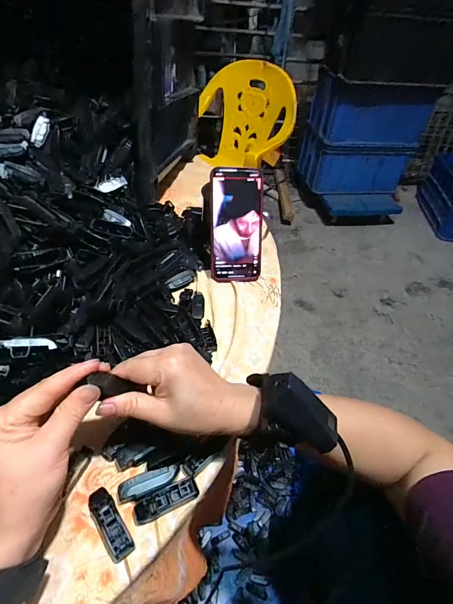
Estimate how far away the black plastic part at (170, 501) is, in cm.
29.9
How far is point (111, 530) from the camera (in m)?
0.279
